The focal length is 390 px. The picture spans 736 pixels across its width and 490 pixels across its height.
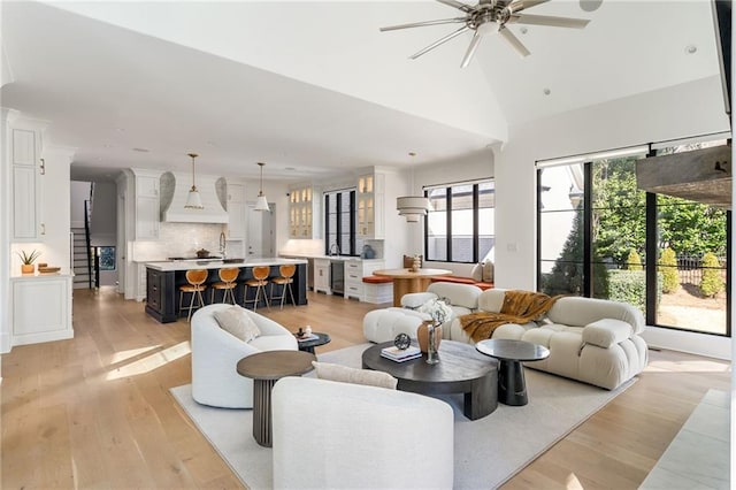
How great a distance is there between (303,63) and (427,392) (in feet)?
10.8

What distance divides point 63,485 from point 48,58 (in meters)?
3.41

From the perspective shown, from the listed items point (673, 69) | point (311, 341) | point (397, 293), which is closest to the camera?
point (311, 341)

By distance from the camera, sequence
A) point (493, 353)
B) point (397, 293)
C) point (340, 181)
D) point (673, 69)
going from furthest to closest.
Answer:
1. point (340, 181)
2. point (397, 293)
3. point (673, 69)
4. point (493, 353)

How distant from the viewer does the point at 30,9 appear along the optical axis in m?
2.76

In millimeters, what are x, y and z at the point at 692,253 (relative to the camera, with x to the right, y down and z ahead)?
(3999, 106, 4836)

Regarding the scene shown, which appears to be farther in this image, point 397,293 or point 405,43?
point 397,293

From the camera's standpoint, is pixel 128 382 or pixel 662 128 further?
pixel 662 128

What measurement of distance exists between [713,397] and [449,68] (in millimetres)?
4528

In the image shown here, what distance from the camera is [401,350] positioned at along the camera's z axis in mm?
3377

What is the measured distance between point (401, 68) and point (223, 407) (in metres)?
4.19

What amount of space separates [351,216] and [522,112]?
16.7 feet

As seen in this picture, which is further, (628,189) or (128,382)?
(628,189)

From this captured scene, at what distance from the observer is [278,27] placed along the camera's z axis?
3766 millimetres

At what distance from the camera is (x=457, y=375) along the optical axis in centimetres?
301

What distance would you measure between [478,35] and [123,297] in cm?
926

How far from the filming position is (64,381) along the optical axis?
3793mm

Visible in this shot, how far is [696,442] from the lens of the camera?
2.47m

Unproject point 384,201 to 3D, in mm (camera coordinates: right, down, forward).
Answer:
(376, -972, 8852)

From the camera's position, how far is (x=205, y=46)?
11.0ft

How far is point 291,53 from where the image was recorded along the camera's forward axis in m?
3.87

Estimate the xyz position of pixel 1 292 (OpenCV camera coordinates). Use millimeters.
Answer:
(-4181, 545, 4484)

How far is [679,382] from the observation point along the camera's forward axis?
3840 millimetres
